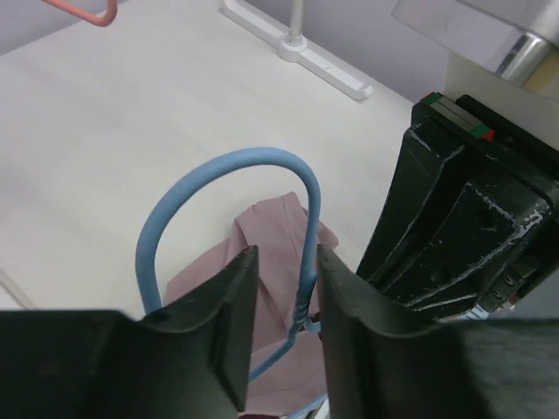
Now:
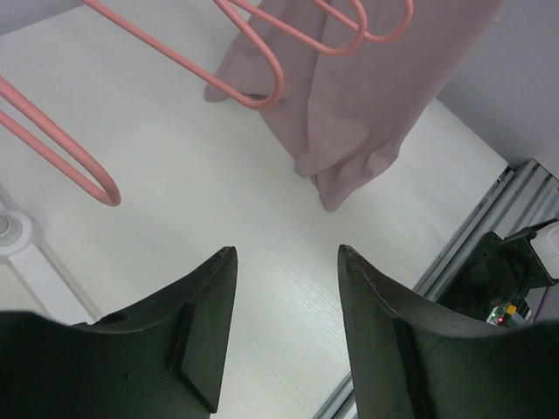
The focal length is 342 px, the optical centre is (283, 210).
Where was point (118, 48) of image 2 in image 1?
[65, 76]
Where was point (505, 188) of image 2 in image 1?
hidden
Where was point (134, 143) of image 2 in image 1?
[83, 158]
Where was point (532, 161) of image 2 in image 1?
hidden
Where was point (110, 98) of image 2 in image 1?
[58, 120]
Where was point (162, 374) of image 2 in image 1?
on the gripper
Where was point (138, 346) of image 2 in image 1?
on the gripper
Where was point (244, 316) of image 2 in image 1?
hidden
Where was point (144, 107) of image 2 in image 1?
[93, 125]
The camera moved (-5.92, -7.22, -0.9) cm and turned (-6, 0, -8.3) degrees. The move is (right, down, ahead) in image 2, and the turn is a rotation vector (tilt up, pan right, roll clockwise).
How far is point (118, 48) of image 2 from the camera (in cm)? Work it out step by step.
Match in image 1: (65, 76)
Lens distortion: small
Corrected for the turn = (65, 76) rotated by (6, 0, 8.3) degrees = (79, 0)
Disparity in y = 0 − 48 = -48 px
Pixels from centre = 0 − 210 = -210 px
Depth = (focal length × move down − pixels from centre × move ahead) ÷ disparity = (342 × (-7.22) − (-210) × (-0.9)) ÷ (-48) = (-2469.24 − 189) ÷ (-48) = -2658.24 ÷ (-48) = 55.4 cm
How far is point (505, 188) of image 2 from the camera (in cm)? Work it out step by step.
Match in image 1: hidden, so can't triangulate
Depth ≈ 62.7 cm
